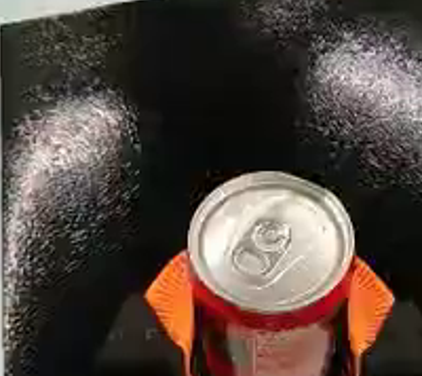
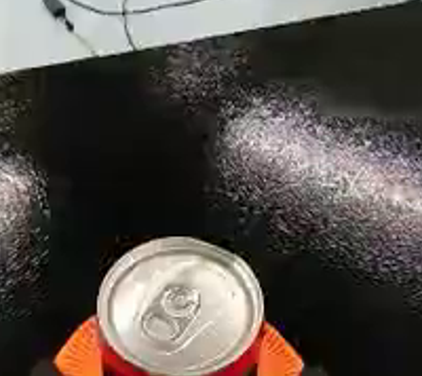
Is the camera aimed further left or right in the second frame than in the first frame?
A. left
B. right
B. right
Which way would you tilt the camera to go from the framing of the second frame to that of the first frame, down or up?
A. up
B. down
B. down
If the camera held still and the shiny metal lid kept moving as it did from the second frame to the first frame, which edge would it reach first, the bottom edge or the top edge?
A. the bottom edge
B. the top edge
B. the top edge
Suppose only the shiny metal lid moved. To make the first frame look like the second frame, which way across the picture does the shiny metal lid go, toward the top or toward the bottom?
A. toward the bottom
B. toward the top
A. toward the bottom
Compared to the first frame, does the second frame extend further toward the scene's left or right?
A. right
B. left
A. right
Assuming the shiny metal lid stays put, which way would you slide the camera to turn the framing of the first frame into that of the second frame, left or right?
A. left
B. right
B. right
